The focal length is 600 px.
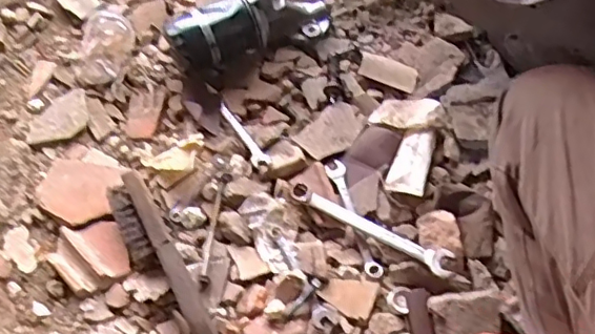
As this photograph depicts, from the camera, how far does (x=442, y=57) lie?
0.818 m

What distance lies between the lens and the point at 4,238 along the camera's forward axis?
70.1 centimetres

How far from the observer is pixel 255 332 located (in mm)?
647

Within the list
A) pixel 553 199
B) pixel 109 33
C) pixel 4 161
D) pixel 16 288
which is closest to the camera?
pixel 553 199

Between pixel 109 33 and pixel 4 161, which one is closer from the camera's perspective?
pixel 4 161

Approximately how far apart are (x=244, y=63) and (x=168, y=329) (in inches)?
15.00

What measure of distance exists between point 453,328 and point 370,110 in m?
0.304

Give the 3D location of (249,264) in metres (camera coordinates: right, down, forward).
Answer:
(-0.054, 0.110, 0.685)

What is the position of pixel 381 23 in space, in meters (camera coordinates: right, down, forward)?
(0.122, -0.210, 0.882)

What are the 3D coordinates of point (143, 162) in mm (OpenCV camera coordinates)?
(-195, -6, 763)

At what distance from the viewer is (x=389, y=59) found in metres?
0.834

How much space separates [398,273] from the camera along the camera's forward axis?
0.681 m

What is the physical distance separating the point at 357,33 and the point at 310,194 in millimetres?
279

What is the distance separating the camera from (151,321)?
0.662 metres

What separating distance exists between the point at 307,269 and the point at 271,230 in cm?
6.2

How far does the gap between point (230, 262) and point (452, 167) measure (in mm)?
295

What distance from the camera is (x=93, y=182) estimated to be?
73.6 cm

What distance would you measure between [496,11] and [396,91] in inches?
9.86

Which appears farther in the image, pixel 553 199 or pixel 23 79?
pixel 23 79

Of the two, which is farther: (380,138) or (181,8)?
(181,8)

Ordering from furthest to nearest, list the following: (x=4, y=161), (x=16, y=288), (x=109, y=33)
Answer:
(x=109, y=33) → (x=4, y=161) → (x=16, y=288)

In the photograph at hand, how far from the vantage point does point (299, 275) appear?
67.4 cm

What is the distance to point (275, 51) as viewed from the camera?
2.797ft
